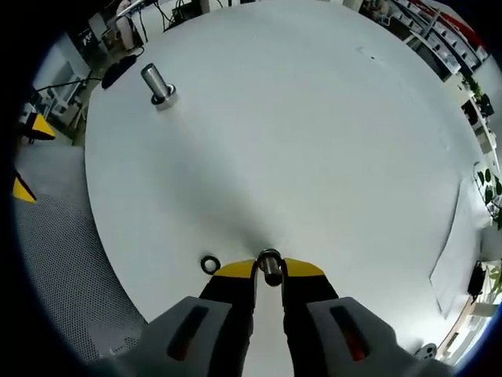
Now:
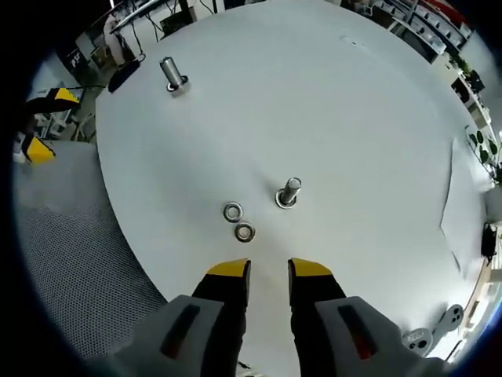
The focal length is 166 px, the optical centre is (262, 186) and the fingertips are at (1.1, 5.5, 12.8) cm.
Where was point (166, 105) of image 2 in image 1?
[151, 117]
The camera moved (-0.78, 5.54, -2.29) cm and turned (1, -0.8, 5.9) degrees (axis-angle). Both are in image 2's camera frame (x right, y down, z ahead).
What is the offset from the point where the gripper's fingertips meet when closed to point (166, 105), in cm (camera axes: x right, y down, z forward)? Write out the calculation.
In image 1: (151, 117)
Lens distortion: too large to triangulate
Depth by eye ~ 20.0 cm
Right of the camera ~ -14.7 cm
Down from the camera ~ -12.4 cm
From the fingertips = (right, down, depth) - fingertips = (-14.7, -12.4, 20.0) - (1.1, 5.5, 12.8) = (-15.8, -17.9, 7.2) cm
Would closing now pinch that exact spot? no
